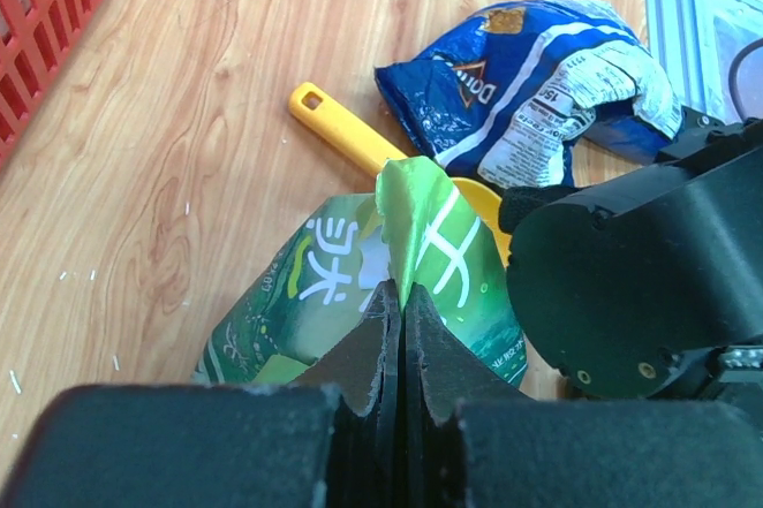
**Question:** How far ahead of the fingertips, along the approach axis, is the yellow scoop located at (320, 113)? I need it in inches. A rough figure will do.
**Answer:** 7 inches more.

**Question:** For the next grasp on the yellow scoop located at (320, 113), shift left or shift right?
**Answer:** The yellow scoop located at (320, 113)? left.

